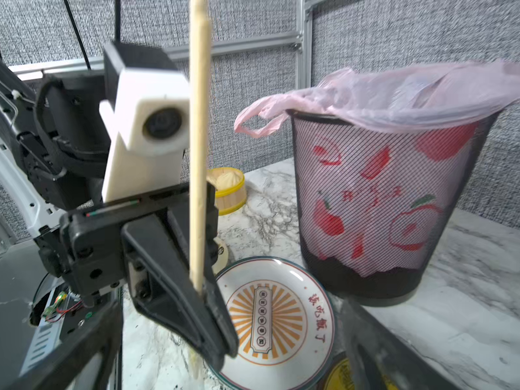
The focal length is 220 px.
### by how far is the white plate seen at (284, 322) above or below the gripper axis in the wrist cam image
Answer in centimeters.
22.0 cm down

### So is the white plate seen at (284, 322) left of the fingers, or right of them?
Right

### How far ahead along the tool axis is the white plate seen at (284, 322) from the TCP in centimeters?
14.4 cm

